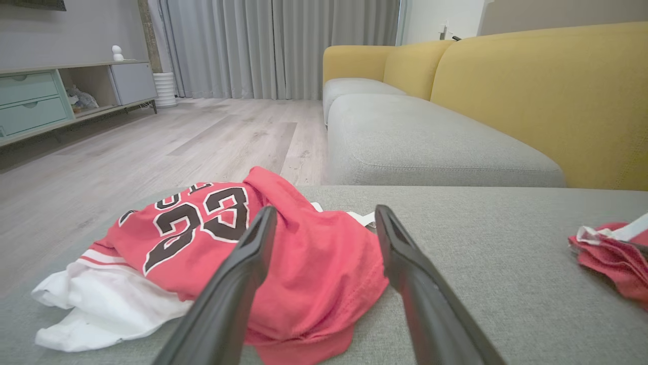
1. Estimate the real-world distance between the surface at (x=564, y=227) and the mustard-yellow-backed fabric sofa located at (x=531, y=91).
71.4 centimeters
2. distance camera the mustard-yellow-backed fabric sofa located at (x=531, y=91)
75.9 centimeters
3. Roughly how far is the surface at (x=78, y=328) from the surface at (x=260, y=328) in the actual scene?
14.3 centimeters
